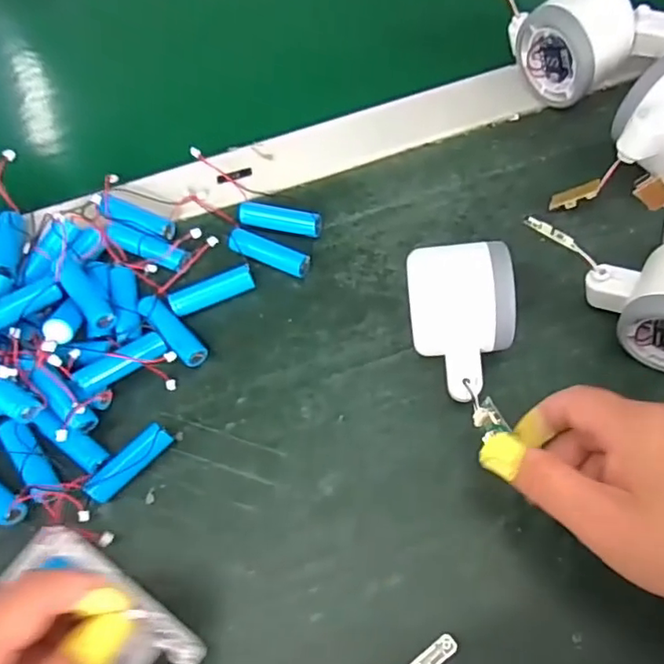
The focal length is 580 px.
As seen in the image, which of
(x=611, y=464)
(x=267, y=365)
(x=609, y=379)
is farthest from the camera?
(x=267, y=365)

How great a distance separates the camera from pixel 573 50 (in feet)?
1.205

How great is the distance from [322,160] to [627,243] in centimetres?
21.0

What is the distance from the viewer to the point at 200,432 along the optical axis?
34.3 centimetres

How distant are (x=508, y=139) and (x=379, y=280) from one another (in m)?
0.137

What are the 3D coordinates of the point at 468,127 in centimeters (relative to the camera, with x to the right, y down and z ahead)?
(9.7, -13.8, 41.4)

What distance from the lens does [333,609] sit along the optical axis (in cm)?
28.2

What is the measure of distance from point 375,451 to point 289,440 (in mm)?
50

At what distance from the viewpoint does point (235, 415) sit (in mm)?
345

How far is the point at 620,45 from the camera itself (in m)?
0.373

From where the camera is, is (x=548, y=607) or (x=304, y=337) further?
(x=304, y=337)

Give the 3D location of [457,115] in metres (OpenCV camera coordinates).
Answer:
(0.090, -0.147, 0.417)

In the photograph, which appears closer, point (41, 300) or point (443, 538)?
point (443, 538)

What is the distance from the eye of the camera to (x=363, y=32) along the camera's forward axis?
102.3 centimetres

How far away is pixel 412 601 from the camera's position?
275mm

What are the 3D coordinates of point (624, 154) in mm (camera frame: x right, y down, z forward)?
(173, -104, 334)

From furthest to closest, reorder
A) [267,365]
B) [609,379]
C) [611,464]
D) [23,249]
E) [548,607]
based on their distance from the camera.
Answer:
[23,249] > [267,365] > [609,379] > [548,607] > [611,464]

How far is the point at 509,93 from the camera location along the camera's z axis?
0.414m

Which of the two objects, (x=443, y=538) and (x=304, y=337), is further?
(x=304, y=337)

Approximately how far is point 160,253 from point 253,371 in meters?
0.092

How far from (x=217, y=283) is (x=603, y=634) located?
29.5cm

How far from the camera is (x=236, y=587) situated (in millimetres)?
300

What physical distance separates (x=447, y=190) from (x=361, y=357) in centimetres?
13.1
